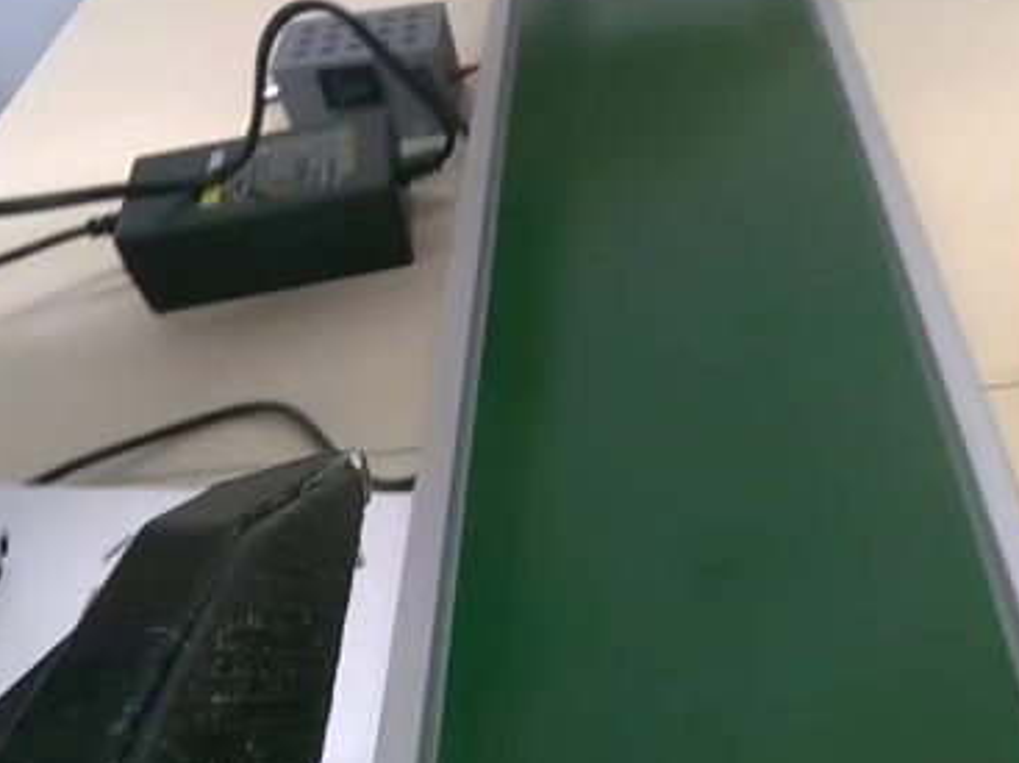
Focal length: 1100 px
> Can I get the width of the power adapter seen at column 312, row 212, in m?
0.043 m
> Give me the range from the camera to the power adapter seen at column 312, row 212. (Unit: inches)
13.6 in
